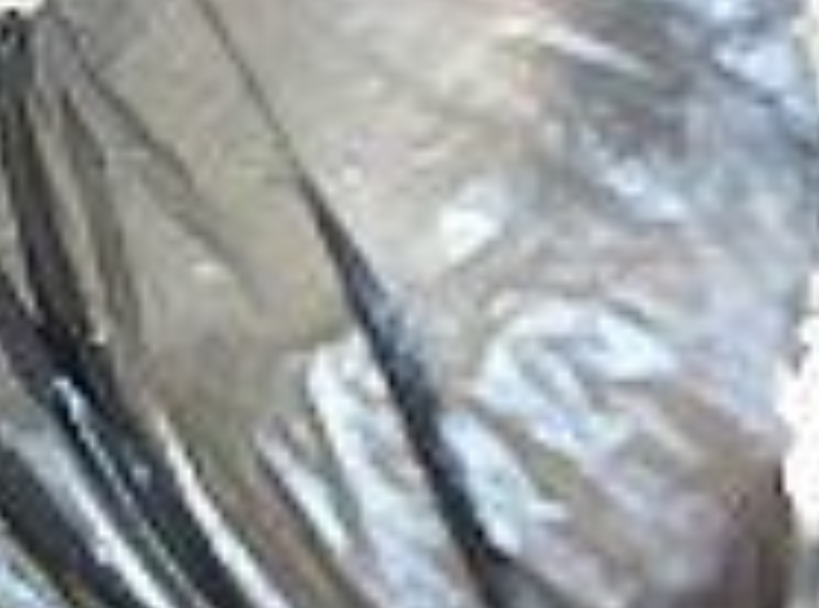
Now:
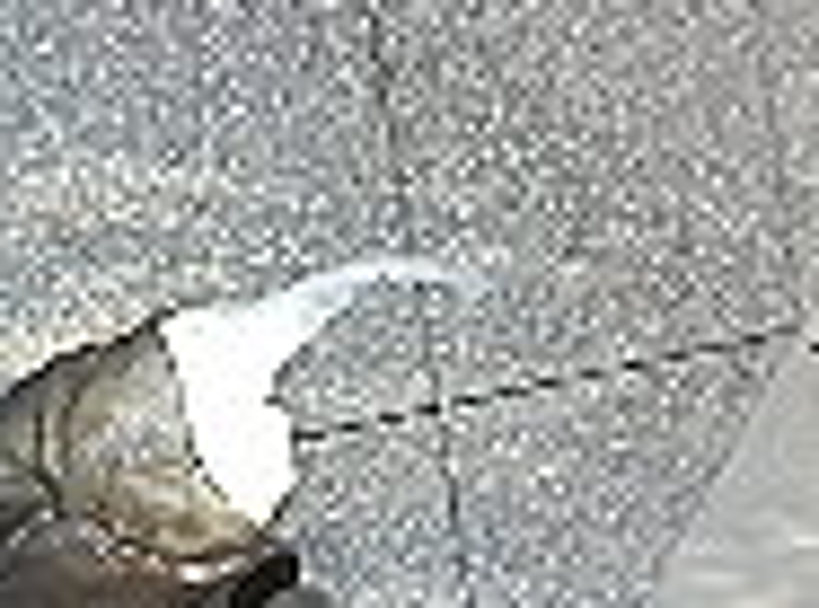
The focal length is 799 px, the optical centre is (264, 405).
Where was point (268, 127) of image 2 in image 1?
out of view
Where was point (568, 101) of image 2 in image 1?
out of view
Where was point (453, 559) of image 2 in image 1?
hidden
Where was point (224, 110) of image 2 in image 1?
out of view
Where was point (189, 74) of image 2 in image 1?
out of view
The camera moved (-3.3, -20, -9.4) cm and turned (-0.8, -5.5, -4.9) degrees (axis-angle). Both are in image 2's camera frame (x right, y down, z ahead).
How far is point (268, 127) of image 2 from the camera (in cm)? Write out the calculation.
In image 1: out of view, so can't triangulate
Estimated depth: about 95.1 cm
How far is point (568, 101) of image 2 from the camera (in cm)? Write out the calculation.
In image 1: out of view, so can't triangulate
Estimated depth: about 107.0 cm
